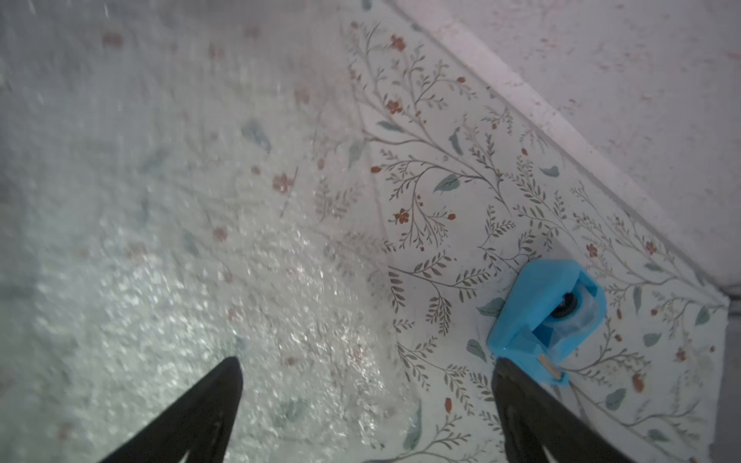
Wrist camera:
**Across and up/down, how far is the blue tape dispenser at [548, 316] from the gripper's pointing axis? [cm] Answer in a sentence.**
Shift 15.0 cm to the right and 7.1 cm down.

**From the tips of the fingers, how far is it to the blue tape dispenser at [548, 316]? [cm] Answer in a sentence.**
The gap is 19.4 cm.

